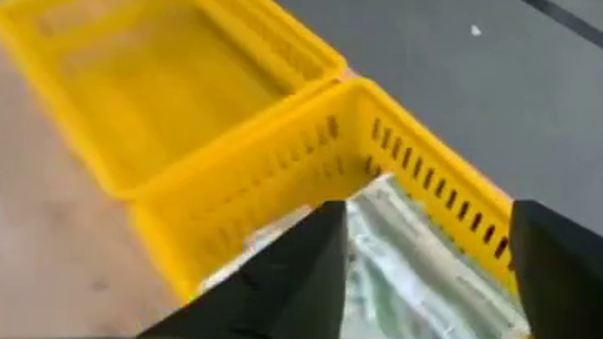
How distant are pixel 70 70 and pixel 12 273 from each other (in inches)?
4.69

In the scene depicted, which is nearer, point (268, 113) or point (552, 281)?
point (552, 281)

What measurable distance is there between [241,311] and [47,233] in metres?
0.236

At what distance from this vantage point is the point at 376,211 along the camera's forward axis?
0.744 feet

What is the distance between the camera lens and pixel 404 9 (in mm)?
1676

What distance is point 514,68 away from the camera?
4.917ft

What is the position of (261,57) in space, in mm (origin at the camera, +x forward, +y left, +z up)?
(300, 21, 62)

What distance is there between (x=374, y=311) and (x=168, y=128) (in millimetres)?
162

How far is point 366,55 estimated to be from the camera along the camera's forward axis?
1.562 m

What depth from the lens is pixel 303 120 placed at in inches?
9.29

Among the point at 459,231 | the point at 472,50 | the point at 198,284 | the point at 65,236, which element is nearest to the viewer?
the point at 198,284

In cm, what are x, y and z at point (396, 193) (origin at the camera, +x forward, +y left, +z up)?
(23.5, -4.2, -1.1)

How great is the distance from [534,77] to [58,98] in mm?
1475

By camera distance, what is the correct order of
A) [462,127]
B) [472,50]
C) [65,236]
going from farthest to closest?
1. [472,50]
2. [462,127]
3. [65,236]

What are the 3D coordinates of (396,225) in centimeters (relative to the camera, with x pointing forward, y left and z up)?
(22.2, -4.0, -2.3)

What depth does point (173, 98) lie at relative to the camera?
315mm

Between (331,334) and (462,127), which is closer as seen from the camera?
(331,334)

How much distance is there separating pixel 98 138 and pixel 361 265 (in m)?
0.168

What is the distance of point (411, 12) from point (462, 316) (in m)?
1.598

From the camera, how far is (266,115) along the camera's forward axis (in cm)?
23.0

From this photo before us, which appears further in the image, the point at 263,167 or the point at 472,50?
the point at 472,50

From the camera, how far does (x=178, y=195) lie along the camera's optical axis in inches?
8.64

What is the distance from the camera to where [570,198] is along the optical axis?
4.057 feet
